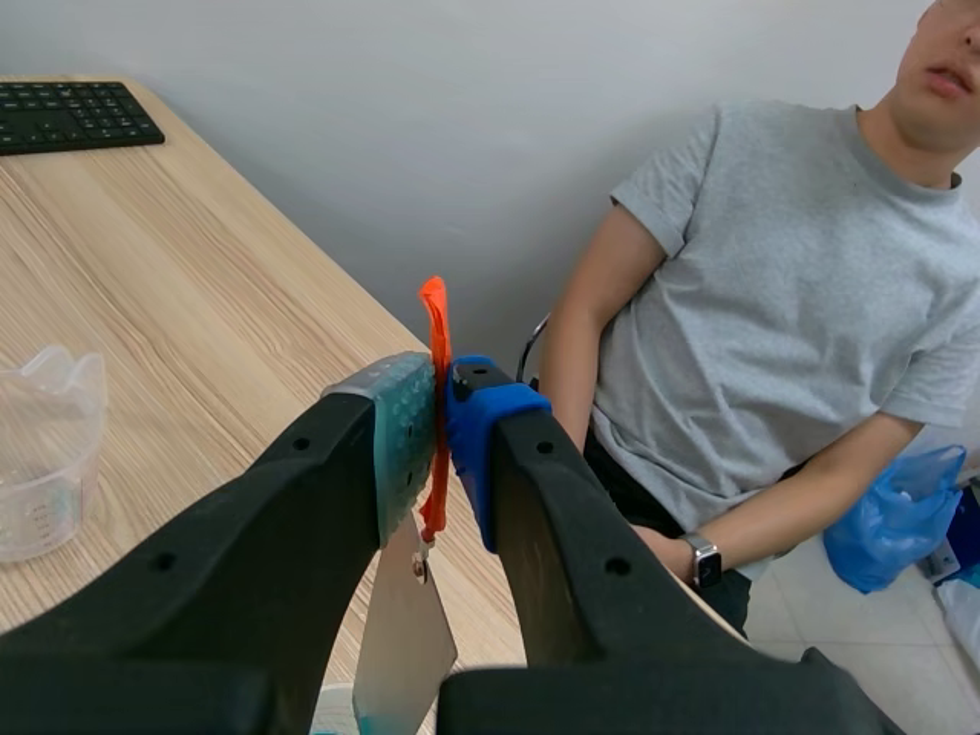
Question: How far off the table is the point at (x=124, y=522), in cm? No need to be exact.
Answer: Around 0 cm

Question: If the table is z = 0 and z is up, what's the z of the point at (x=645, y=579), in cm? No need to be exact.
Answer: Around 37 cm

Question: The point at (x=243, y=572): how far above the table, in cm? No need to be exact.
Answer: Around 35 cm

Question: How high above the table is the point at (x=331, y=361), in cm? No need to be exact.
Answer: Around 0 cm

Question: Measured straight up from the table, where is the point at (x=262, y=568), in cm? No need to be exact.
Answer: Around 35 cm

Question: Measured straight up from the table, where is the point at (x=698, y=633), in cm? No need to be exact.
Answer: Around 37 cm

